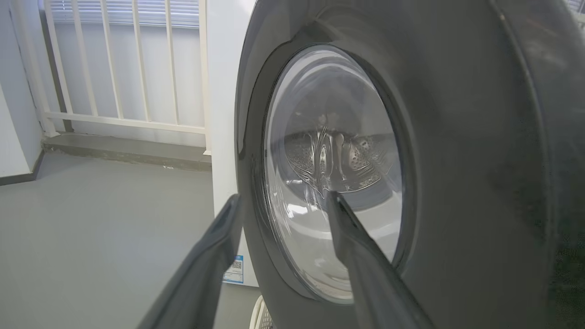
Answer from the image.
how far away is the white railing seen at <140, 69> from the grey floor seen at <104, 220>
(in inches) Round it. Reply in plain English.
A straight line from the grey floor seen at <104, 220> to the white railing seen at <140, 69> would be 29 in long.

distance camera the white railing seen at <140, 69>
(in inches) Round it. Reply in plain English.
In camera coordinates, the white railing seen at <140, 69> has a depth of 44 in.

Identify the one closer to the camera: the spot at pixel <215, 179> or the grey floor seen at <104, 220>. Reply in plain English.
Weighing the spot at pixel <215, 179> against the grey floor seen at <104, 220> for camera distance, the nearer is the spot at pixel <215, 179>.

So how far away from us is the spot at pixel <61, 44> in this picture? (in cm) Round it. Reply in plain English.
From the lens, the spot at pixel <61, 44> is about 110 cm away.

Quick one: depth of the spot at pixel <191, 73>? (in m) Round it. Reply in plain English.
From the lens, the spot at pixel <191, 73> is about 1.13 m away.

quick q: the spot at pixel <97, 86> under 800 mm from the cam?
no

